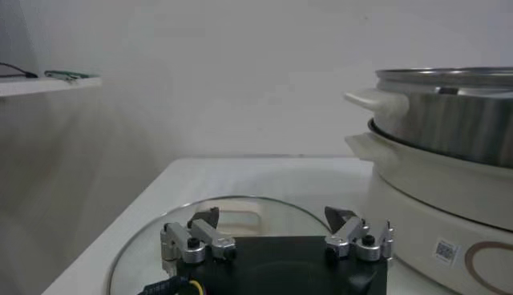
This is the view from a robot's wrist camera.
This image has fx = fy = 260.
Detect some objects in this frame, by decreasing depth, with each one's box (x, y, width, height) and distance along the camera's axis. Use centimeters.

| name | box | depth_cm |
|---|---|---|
| white wall shelf | [0, 77, 102, 20] | 38.2 |
| glass lid | [108, 196, 221, 99] | 32.0 |
| white electric cooker | [345, 67, 168, 228] | 24.4 |
| stainless steel steamer pot | [345, 67, 168, 101] | 22.1 |
| glass lid | [376, 67, 137, 21] | 21.2 |

